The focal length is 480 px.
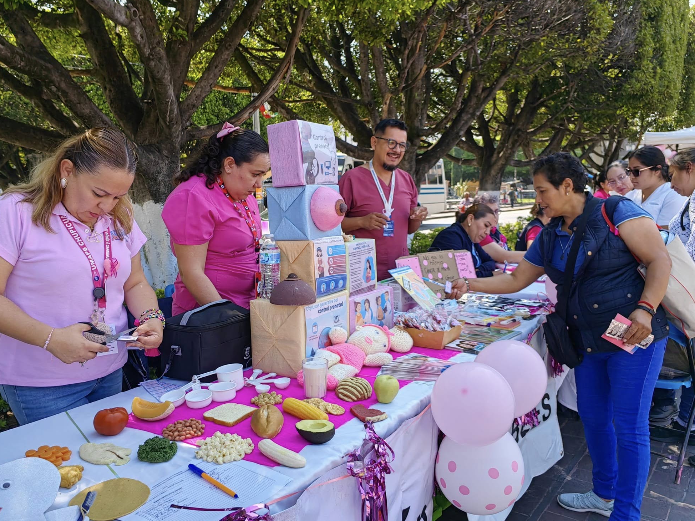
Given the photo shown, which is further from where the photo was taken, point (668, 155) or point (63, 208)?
point (668, 155)

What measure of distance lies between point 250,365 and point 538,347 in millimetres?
1876

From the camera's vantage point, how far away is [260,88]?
7.91m

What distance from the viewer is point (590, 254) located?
232 centimetres

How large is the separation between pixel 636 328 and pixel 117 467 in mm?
2178

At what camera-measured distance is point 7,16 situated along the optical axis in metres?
4.52

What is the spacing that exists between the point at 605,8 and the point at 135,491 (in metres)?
9.08

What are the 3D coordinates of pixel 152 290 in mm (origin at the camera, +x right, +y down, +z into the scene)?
(-829, 126, 2029)

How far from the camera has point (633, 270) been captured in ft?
7.67

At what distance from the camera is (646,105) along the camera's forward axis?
10201mm

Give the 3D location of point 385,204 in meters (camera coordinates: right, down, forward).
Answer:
(0.27, -0.40, 3.44)

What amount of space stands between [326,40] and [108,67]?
385 centimetres

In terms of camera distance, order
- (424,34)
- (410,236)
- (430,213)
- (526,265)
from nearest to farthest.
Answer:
(526,265) → (424,34) → (410,236) → (430,213)

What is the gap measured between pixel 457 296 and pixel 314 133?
1515 millimetres

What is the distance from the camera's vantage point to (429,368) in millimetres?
2166

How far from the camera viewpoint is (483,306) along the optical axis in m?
3.45

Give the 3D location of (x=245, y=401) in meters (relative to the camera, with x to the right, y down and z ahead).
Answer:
(-0.39, 0.54, 1.84)

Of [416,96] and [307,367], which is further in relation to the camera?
[416,96]

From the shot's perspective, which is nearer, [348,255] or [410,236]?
[348,255]

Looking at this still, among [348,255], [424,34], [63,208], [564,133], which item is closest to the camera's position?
[63,208]

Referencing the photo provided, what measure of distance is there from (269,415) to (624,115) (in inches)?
487

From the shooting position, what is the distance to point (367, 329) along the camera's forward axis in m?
2.30

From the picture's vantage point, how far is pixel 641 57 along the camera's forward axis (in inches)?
373
